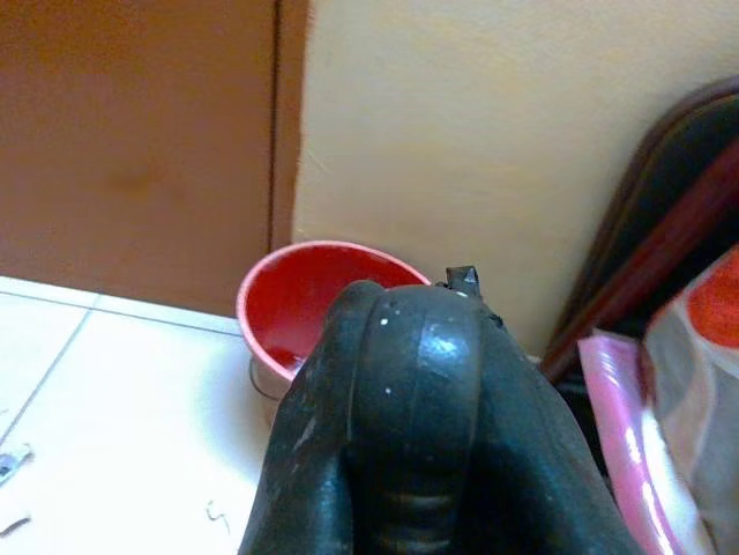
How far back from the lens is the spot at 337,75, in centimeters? Around 56.8 centimeters
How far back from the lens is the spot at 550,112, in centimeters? Around 56.9 centimeters
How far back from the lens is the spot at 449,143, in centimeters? Around 61.1 centimeters
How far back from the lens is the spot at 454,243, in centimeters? Around 72.9 centimeters
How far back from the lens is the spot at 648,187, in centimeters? Around 56.3 centimeters
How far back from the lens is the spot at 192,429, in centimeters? Around 77.4 centimeters
